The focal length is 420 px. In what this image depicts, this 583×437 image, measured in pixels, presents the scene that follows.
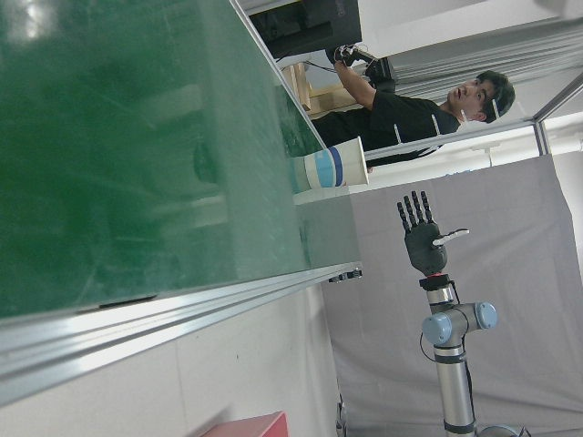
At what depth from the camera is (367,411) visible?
160.3 cm

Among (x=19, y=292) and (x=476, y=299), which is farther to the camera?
(x=476, y=299)

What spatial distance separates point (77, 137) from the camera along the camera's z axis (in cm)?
14.4

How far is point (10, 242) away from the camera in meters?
0.113

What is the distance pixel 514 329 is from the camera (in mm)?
1503

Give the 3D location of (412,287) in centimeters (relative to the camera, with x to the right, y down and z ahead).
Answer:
(45.0, 26.1, 159.1)

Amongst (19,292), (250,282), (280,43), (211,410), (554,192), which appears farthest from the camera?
(554,192)

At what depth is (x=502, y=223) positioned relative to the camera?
1533mm

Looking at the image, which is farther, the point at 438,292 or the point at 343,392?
the point at 343,392

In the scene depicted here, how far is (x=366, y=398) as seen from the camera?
1.610m

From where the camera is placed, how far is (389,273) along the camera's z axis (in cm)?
161.4

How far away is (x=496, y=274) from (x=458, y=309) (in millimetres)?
456

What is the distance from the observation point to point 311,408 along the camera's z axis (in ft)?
3.861

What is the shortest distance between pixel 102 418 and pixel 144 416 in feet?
0.238

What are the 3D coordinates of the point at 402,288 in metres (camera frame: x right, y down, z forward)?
(0.415, 0.266, 1.600)

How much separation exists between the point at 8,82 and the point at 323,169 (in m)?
0.577

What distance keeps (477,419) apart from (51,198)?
5.674ft

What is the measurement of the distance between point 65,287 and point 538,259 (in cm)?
166.9

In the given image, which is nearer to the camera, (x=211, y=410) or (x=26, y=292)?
(x=26, y=292)

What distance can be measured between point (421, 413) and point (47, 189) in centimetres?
169.9

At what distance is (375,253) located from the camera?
5.347ft

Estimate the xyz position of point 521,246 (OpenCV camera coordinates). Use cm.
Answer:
(82.3, 10.1, 151.3)

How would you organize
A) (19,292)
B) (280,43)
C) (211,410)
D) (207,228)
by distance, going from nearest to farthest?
1. (19,292)
2. (207,228)
3. (211,410)
4. (280,43)
